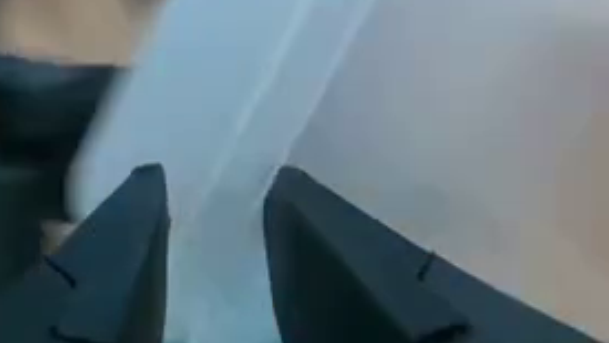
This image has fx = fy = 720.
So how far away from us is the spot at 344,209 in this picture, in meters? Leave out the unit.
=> 0.094
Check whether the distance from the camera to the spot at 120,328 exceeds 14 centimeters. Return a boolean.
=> false
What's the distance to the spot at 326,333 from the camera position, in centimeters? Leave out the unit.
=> 8.6
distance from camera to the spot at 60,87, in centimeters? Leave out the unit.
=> 19.3
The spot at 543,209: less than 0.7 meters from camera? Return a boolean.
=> true
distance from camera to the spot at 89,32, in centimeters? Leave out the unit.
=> 47.5
